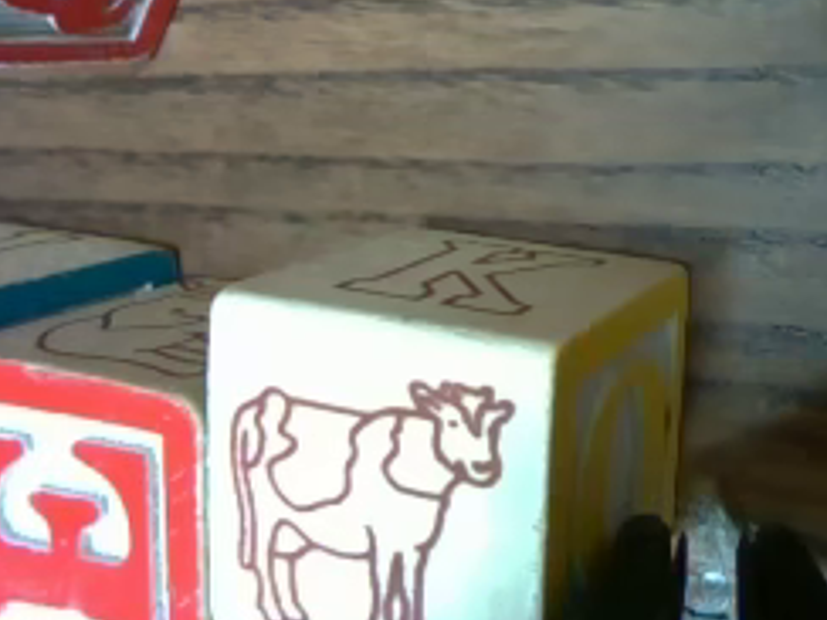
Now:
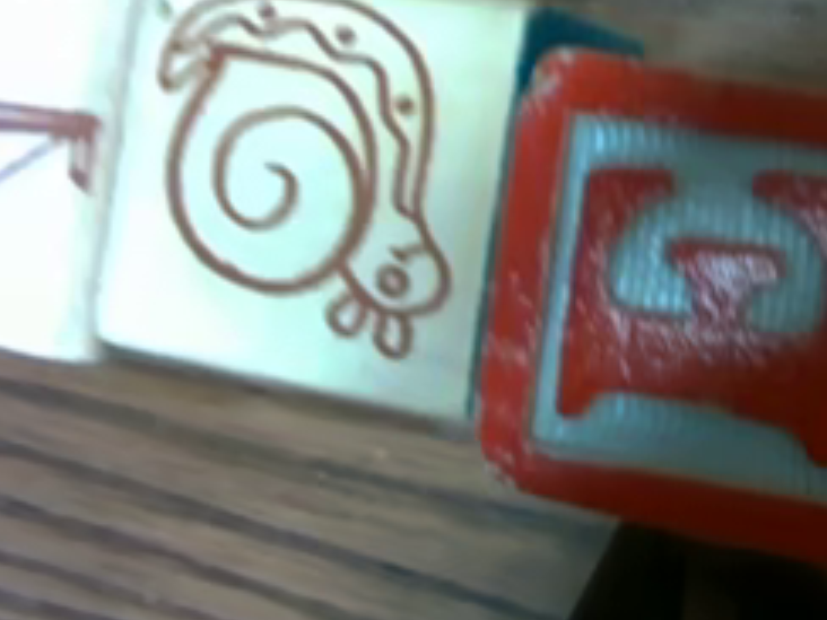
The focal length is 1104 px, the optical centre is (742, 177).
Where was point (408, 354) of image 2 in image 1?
out of view
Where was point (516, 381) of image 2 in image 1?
out of view
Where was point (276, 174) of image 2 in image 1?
out of view
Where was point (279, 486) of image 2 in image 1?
out of view
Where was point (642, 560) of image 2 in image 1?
on the gripper
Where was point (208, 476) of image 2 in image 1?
out of view
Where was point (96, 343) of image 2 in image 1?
out of view
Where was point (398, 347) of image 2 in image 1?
out of view
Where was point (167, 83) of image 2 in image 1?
out of view
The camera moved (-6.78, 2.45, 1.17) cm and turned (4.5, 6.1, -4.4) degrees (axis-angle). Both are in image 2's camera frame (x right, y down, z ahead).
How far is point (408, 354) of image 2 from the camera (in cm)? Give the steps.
Same point in image 1: out of view, so can't triangulate
Estimated depth ≈ 7.5 cm
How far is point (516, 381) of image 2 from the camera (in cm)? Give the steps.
Same point in image 1: out of view, so can't triangulate
Estimated depth ≈ 7.4 cm
